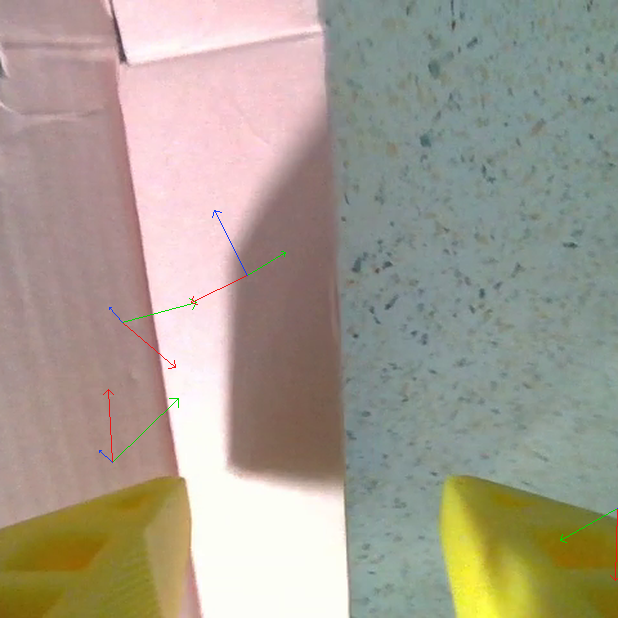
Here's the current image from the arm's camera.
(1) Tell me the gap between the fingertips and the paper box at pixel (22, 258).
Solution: Roughly 7.0 centimeters.
